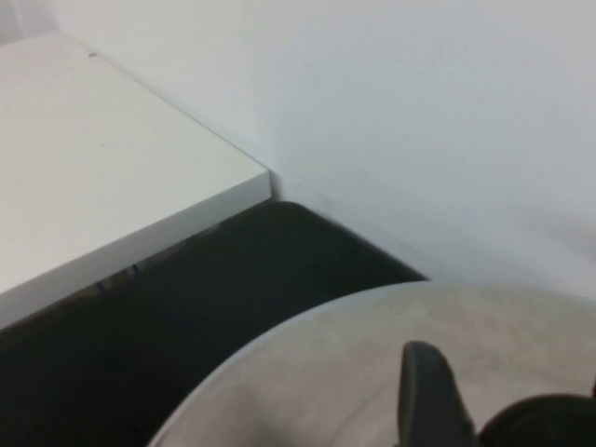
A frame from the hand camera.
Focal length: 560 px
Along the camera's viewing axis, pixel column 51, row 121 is 62 cm out.
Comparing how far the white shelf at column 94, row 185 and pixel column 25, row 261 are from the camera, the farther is the white shelf at column 94, row 185.
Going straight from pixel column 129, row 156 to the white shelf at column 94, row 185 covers 5 cm.
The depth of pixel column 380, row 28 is 34 cm.
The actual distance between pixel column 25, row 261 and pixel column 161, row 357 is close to 15 cm.
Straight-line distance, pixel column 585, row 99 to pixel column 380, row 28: 13 cm.
